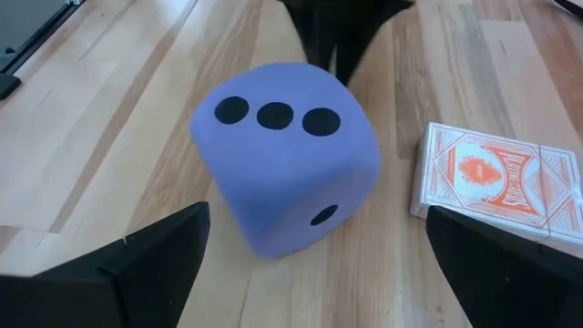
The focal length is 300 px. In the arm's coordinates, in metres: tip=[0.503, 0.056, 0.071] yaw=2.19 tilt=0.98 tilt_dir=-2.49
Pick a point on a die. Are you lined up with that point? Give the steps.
Die: pixel (287, 156)
Where the gripper would land, going straight down: (316, 275)
Gap right in the picture ≈ -0.012 m
Gap up in the picture ≈ 0.023 m
Picture right, in the arm's axes = (cos(yaw), sin(yaw)) = (cos(2.19), sin(2.19)) = (-0.580, 0.814)
Picture up, in the arm's axes = (-sin(yaw), cos(yaw)) = (-0.814, -0.580)
Move = gap right × picture right + gap up × picture up = -0.012 × (-0.580, 0.814) + 0.023 × (-0.814, -0.580) = (-0.012, -0.023) m
New position = tip + move = (0.503, 0.056) + (-0.012, -0.023) = (0.491, 0.033) m
Distance to move = √((-0.012)² + (-0.023)²) = 0.026 m
Lined up (within 0.02 m)? 0.026 ≥ 0.02, so no
